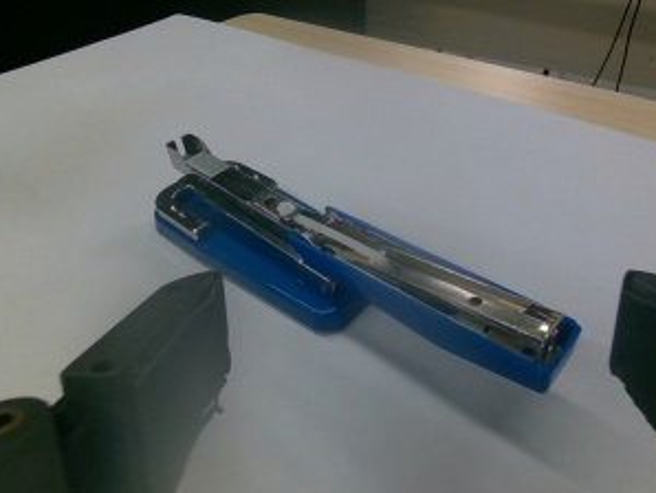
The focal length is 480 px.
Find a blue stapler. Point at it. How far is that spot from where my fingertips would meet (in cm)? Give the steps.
Where the fingertips would meet: pixel (413, 291), depth ≈ 11.2 cm
Blue stapler: pixel (315, 260), depth ≈ 19.1 cm
Forward = object depth − fingertip depth = 19.1 − 11.2 = 7.9 cm
Right of the fingertips ≈ -3.3 cm
Down from the fingertips ≈ -0.7 cm
Straight-line distance = √(forward² + right² + down²) = √(7.9² + (-3.3)² + (-0.7)²) = 8.6 cm
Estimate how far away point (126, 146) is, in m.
0.326
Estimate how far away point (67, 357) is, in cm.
19.7
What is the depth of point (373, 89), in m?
0.366
